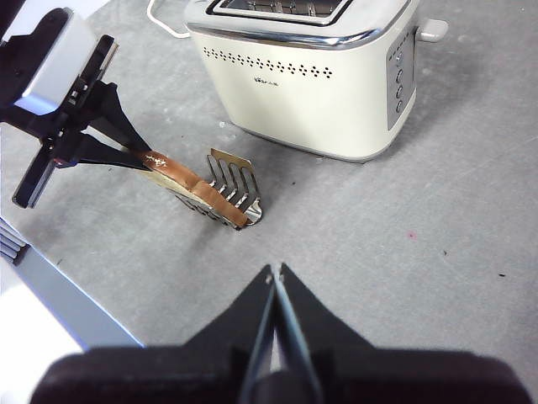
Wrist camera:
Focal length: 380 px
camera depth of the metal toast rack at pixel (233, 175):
50.3 cm.
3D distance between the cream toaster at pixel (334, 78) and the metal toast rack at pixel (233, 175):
19.7 cm.
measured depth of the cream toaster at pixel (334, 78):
36.5 cm.
